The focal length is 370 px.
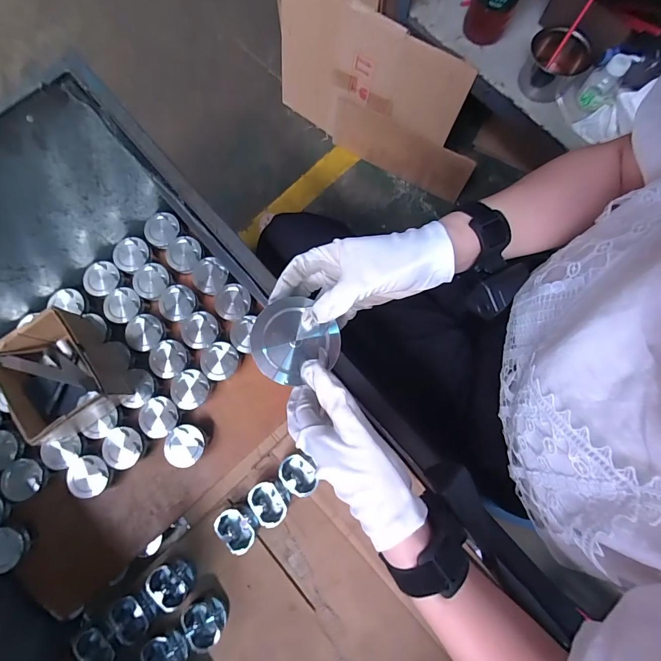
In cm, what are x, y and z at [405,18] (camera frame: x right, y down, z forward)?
(18.4, -76.0, 89.1)

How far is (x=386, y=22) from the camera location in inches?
34.23

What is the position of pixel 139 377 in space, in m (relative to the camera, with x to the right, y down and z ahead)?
(-0.385, 0.094, 0.738)

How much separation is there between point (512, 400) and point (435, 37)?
3.136 feet

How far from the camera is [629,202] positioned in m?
0.275

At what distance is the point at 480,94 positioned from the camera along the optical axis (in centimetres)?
88.4

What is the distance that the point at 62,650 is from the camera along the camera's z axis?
0.673m

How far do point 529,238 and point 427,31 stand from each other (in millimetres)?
826

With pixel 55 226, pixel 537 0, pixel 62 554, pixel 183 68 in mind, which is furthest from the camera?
pixel 183 68

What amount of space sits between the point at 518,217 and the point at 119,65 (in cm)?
184.2

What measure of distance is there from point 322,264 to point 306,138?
42.73 inches

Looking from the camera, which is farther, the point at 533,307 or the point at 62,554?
the point at 62,554

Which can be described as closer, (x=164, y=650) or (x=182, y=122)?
(x=164, y=650)

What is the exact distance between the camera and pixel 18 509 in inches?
28.03

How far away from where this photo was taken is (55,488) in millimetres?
759

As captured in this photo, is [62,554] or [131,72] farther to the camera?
[131,72]

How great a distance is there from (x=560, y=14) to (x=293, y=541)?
1.226 metres

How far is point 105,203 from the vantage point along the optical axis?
26.84 inches

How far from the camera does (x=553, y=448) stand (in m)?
0.258

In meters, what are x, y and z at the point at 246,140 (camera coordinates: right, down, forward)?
(-0.281, -0.631, 1.216)

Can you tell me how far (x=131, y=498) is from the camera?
726mm

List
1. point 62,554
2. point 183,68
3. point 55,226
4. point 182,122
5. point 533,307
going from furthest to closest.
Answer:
1. point 183,68
2. point 182,122
3. point 62,554
4. point 55,226
5. point 533,307

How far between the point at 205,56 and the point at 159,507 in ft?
5.030
